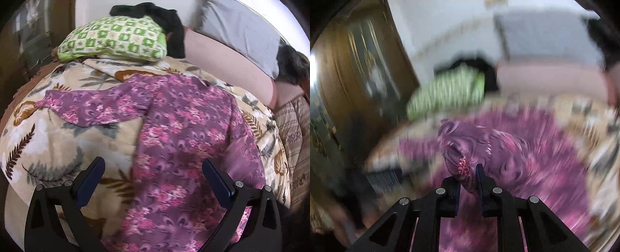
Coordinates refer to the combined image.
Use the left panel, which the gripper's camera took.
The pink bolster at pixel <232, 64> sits 44.4 cm from the camera.
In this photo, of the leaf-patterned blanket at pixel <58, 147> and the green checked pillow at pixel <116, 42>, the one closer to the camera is the leaf-patterned blanket.
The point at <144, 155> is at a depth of 20.4 cm.
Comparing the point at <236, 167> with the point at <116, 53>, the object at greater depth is the point at <116, 53>.
